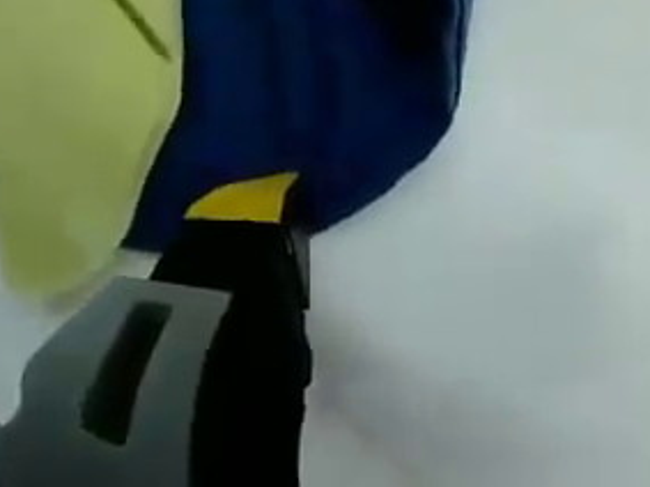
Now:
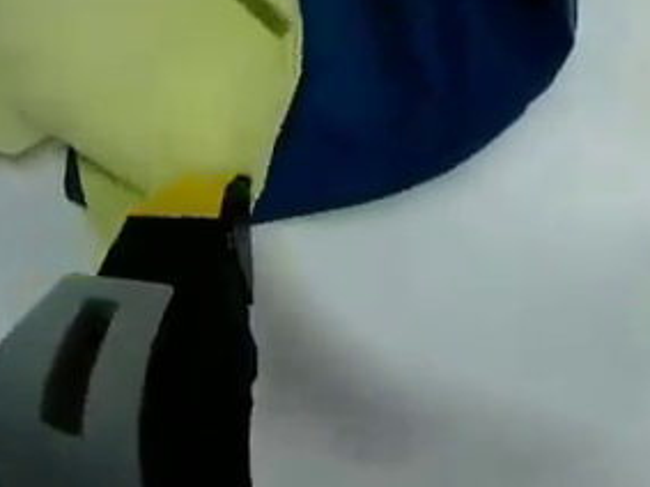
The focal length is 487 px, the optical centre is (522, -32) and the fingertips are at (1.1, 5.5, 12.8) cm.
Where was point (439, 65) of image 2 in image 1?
[313, 118]
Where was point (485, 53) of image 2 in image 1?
[360, 111]
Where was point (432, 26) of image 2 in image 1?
[310, 75]
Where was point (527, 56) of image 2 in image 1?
[404, 120]
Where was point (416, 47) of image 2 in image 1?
[292, 95]
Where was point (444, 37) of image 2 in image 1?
[320, 89]
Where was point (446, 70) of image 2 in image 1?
[319, 124]
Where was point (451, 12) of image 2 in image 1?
[331, 61]
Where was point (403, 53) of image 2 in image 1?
[278, 100]
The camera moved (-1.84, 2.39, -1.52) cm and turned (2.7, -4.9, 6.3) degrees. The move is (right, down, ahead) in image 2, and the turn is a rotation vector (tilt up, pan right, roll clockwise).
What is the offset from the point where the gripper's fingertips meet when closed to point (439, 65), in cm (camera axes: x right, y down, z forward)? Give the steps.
Same point in image 1: (313, 118)
Lens distortion: too large to triangulate
Depth ≈ 13.5 cm
Right of the camera = (x - centre x) * depth / focal length = (439 - 522) * 13.5 / 487 = -2.3 cm
Down from the camera = (y - centre y) * depth / focal length = (65 - (-32)) * 13.5 / 487 = 2.7 cm
Offset = (right, down, depth) - fingertips = (-2.3, 2.7, 13.5) - (1.1, 5.5, 12.8) = (-3.4, -2.8, 0.7) cm
Between the fingers? no
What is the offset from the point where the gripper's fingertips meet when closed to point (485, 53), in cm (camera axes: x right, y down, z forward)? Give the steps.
Same point in image 1: (360, 111)
Lens distortion: too large to triangulate
Depth ≈ 13.9 cm
Right of the camera = (x - centre x) * depth / focal length = (485 - 522) * 13.9 / 487 = -1.1 cm
Down from the camera = (y - centre y) * depth / focal length = (53 - (-32)) * 13.9 / 487 = 2.4 cm
Offset = (right, down, depth) - fingertips = (-1.1, 2.4, 13.9) - (1.1, 5.5, 12.8) = (-2.2, -3.1, 1.1) cm
Between the fingers? no
